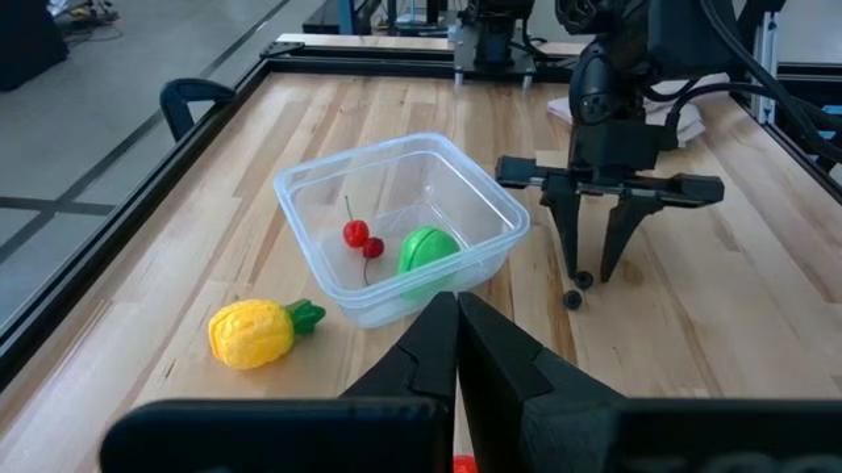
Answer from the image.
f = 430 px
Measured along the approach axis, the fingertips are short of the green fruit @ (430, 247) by 221 millimetres.
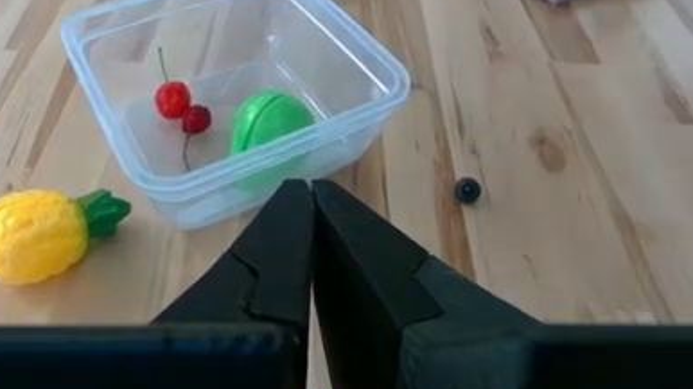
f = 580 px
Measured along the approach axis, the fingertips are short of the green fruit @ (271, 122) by 220 millimetres.
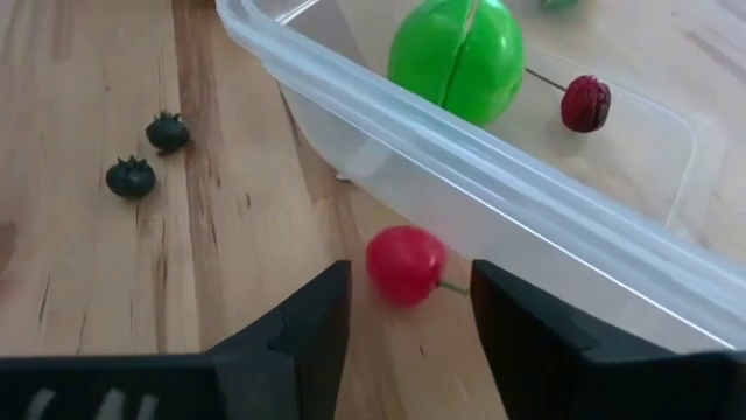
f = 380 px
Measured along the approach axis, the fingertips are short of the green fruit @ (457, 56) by 43 millimetres.
